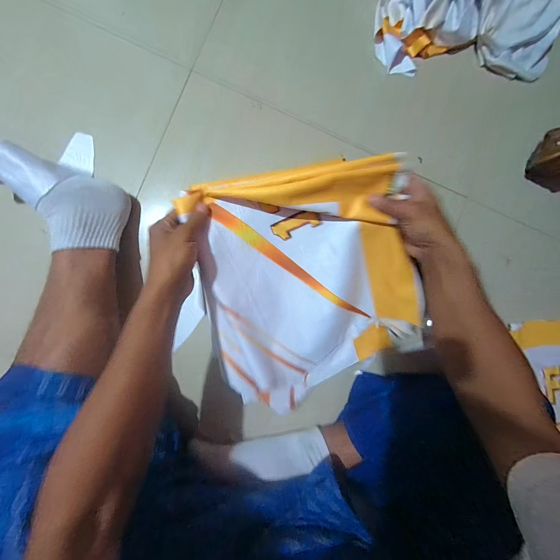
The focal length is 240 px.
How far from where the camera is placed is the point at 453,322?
0.321m

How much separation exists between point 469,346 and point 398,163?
0.833ft

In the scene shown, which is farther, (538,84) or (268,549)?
(538,84)

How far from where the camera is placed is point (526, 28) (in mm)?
456

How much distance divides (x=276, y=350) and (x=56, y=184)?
0.417 m

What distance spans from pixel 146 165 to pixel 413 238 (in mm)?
482

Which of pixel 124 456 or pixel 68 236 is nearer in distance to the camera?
pixel 124 456

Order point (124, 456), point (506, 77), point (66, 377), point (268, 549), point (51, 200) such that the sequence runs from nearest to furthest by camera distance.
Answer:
point (124, 456)
point (66, 377)
point (268, 549)
point (51, 200)
point (506, 77)

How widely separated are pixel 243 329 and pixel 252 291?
0.200ft

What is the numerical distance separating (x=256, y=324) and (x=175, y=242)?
174 mm

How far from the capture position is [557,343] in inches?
23.97

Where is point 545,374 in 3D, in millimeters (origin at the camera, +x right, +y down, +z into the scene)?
(549, 196, 490)

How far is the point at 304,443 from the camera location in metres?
0.408

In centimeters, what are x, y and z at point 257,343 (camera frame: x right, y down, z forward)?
(-3.7, 10.4, 38.6)

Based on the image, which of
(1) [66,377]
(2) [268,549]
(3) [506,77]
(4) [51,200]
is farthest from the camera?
(3) [506,77]

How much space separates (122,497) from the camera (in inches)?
8.35

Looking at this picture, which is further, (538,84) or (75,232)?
(538,84)

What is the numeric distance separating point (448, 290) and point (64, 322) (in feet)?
1.669

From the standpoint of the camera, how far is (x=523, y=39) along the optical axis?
461mm

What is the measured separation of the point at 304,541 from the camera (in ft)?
1.035

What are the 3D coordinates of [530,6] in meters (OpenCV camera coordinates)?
(0.472, -0.516, 0.446)

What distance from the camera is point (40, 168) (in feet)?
1.132

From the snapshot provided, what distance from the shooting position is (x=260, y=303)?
377 millimetres
